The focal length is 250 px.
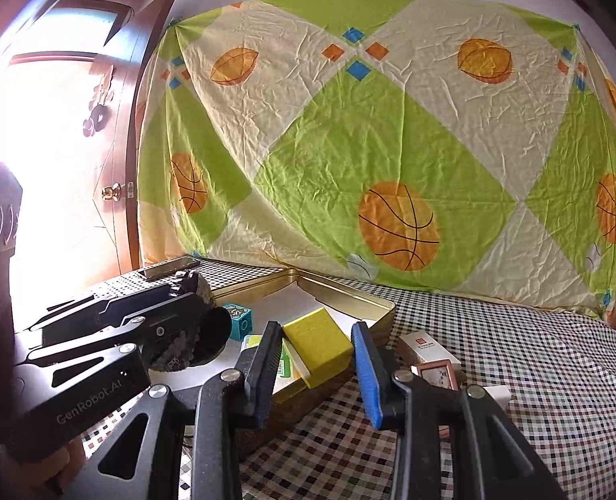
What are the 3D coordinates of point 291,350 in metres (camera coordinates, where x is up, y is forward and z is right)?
(-0.048, 0.111, -0.008)

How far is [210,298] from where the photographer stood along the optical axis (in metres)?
0.151

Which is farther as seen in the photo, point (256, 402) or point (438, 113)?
point (438, 113)

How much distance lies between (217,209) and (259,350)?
534 millimetres

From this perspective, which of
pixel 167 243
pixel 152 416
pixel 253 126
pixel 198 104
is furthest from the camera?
pixel 167 243

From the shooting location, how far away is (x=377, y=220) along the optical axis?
432mm

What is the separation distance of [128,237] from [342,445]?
0.843 m

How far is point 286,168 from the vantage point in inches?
18.53

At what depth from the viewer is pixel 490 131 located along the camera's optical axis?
0.319 metres

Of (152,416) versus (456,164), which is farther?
(456,164)

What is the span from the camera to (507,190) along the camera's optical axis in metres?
0.329

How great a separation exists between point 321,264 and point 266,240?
136mm

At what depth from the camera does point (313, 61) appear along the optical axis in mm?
401

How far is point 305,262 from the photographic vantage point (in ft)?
1.762

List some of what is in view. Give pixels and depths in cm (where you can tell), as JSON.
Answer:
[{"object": "brush", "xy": [191, 329], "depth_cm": 13.5}, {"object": "small pink-framed clock", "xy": [437, 374], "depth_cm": 17.6}, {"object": "red logo", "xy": [420, 341], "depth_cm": 25.6}, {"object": "green floss box", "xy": [286, 364]}, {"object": "yellow block", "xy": [318, 345], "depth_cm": 10.6}]

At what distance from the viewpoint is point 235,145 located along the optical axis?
505 millimetres

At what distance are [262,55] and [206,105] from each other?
18.5 centimetres

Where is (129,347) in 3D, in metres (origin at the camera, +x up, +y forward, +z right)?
(-0.036, 0.071, -0.069)
